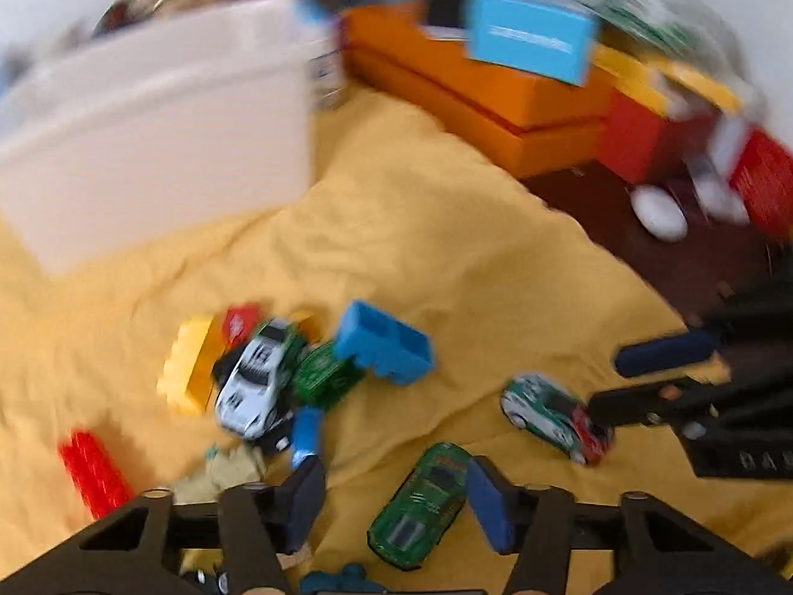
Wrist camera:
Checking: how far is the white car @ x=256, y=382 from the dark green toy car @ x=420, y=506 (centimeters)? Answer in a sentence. The vector from the white car @ x=256, y=382 to the dark green toy car @ x=420, y=506 has a length of 9.4 centimeters.
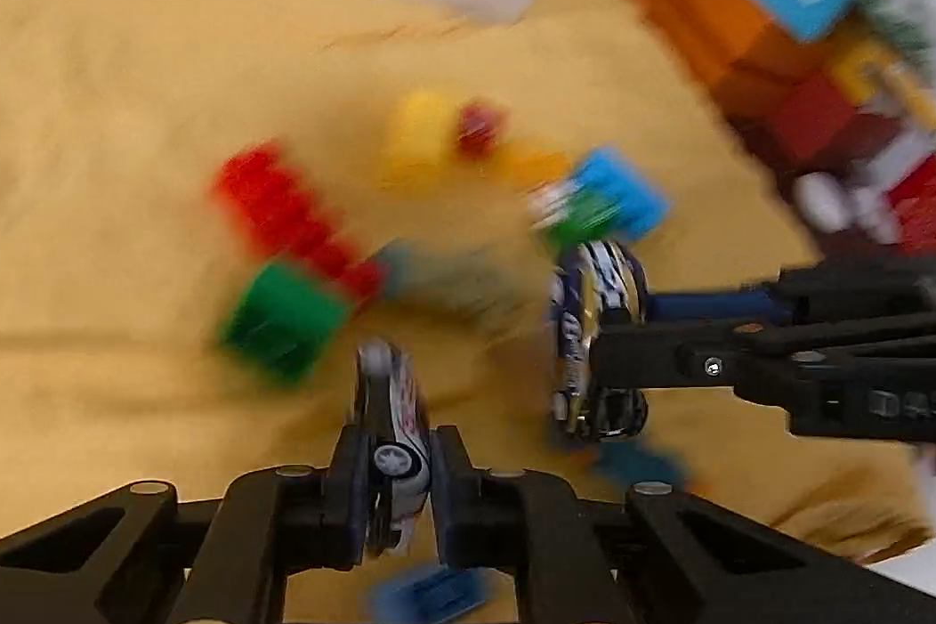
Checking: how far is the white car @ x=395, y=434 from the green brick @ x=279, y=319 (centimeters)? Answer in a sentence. The vector from the white car @ x=395, y=434 to the green brick @ x=279, y=319 has a length of 7.0 centimeters.
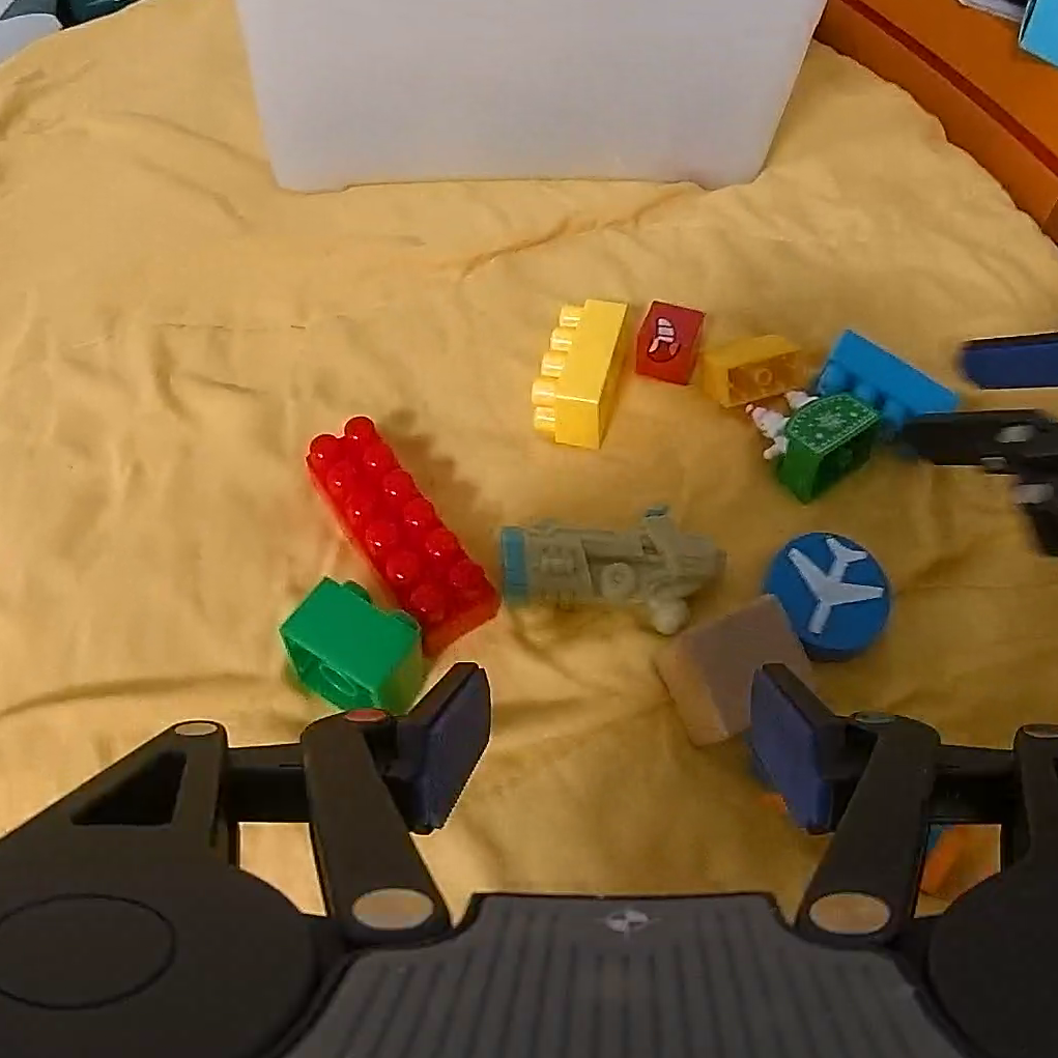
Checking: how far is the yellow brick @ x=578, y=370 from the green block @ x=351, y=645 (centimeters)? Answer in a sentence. The vector from the yellow brick @ x=578, y=370 to the green block @ x=351, y=645 has a length of 11.5 centimeters.
